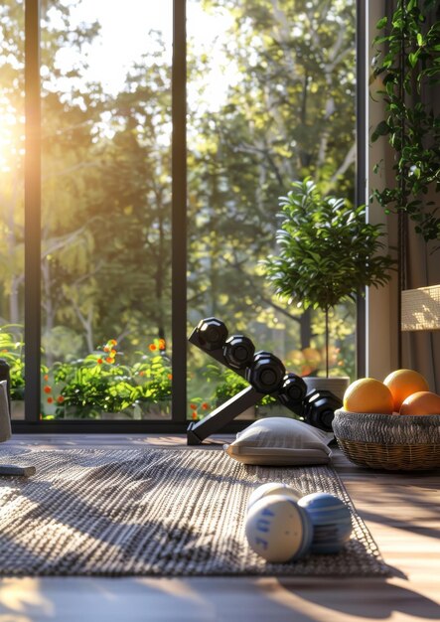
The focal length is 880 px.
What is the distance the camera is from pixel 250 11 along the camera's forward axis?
21.2 ft

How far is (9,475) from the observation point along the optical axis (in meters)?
2.71

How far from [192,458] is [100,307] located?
11.0 ft

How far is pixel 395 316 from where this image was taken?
13.8ft

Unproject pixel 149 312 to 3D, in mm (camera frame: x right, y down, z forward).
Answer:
(-518, 11, 6461)

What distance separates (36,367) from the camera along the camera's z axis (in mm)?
4457

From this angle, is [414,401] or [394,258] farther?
[394,258]

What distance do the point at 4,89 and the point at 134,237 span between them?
54.4 inches

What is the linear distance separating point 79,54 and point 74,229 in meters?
1.24

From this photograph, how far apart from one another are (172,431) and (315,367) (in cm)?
219

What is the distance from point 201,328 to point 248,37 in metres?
3.54

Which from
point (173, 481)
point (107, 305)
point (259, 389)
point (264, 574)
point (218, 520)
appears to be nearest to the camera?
point (264, 574)

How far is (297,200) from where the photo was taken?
4.16 meters

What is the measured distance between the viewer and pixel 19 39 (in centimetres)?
617

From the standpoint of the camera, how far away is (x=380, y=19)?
4.20m

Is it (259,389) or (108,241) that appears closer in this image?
(259,389)

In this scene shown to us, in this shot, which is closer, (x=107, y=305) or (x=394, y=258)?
(x=394, y=258)

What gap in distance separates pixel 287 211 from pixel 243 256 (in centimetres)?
236

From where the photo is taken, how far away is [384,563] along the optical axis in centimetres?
168

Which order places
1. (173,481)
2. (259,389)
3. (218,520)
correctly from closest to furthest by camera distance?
1. (218,520)
2. (173,481)
3. (259,389)

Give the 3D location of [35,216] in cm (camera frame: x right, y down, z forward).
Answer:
(-94, -48, 447)

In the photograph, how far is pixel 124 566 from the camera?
1633 mm

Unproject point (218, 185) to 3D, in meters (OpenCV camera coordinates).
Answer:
(-0.01, -0.94, 6.55)
